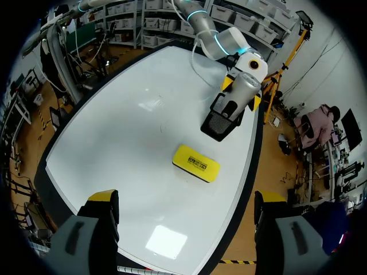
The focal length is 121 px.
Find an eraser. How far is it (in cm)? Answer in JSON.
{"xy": [196, 163], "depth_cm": 27.4}
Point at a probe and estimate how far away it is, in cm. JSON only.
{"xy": [244, 92], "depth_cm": 18.3}
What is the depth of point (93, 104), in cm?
31.9
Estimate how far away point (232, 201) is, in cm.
27.0
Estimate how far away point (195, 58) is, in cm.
53.9
